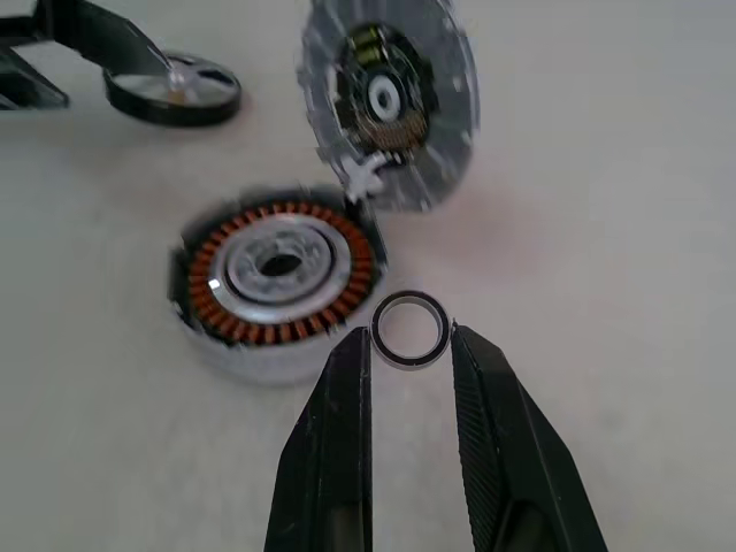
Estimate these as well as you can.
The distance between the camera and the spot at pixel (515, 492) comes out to 6.1 cm.
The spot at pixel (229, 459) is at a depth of 15.9 cm.
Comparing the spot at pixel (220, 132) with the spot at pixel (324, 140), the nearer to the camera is the spot at pixel (324, 140).
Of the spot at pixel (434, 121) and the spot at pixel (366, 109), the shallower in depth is the spot at pixel (434, 121).
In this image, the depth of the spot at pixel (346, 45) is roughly 17.2 cm.
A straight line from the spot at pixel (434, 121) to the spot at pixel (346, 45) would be 4.7 cm long.
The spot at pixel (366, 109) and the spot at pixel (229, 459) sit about 14.1 cm from each other.
